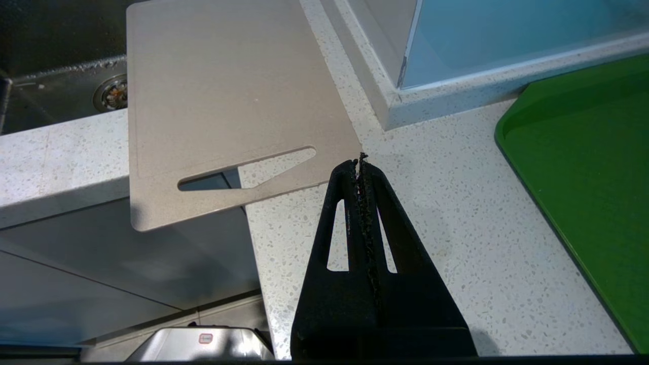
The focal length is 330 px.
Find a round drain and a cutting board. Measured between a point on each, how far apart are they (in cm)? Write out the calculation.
Round drain: pixel (111, 94), depth ≈ 69.9 cm
Cutting board: pixel (235, 104), depth ≈ 38.4 cm
Gap across the image ≈ 36.7 cm
Depth gap = 69.9 - 38.4 = 31.5 cm
Total distance = √(gap across the image² + depth gap²) = √(36.7² + 31.5²) = 48.4 cm
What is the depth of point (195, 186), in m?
0.347
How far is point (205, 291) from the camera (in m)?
0.825
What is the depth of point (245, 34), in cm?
43.4
